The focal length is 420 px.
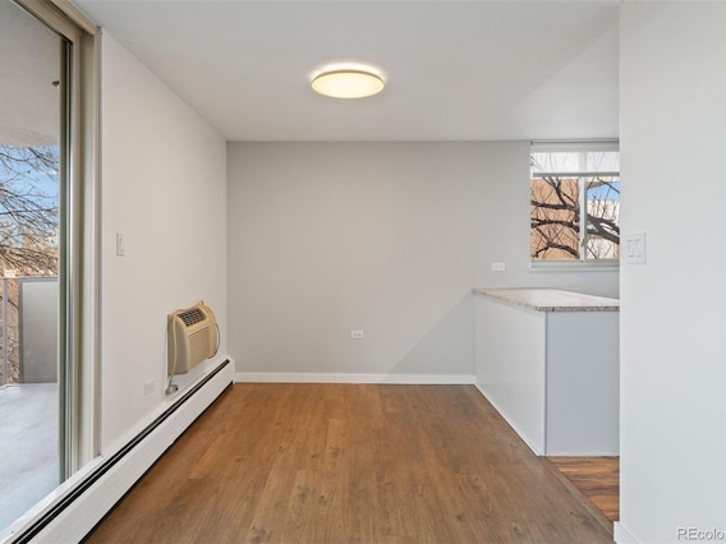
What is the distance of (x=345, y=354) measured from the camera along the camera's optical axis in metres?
4.05

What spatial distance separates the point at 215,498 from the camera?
2040mm

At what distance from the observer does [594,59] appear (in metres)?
2.40

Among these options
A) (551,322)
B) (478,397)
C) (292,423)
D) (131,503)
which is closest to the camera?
(131,503)

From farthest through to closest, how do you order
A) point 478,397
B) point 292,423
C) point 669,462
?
point 478,397
point 292,423
point 669,462

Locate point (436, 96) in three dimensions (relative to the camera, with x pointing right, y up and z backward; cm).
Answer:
(50, 121, -287)

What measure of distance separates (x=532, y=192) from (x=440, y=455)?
9.18 feet

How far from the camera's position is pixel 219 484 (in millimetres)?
2169

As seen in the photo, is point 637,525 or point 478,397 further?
point 478,397

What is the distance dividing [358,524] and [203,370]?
1984 millimetres

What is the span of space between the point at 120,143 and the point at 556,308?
2589mm

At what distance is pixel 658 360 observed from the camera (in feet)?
5.12

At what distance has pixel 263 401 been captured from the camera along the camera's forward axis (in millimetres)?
3477

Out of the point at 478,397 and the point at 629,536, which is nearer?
the point at 629,536

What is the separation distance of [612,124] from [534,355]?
2.24m

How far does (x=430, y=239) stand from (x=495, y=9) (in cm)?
233

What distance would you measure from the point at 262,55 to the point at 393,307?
2.50 metres

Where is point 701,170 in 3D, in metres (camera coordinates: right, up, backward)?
(1.08, 0.32, -1.36)

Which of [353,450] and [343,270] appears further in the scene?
[343,270]

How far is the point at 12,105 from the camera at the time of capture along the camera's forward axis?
60.7 inches

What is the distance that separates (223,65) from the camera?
2.37 m

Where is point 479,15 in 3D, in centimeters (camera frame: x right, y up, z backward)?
(53, 117, -192)

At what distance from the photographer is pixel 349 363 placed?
4045 millimetres
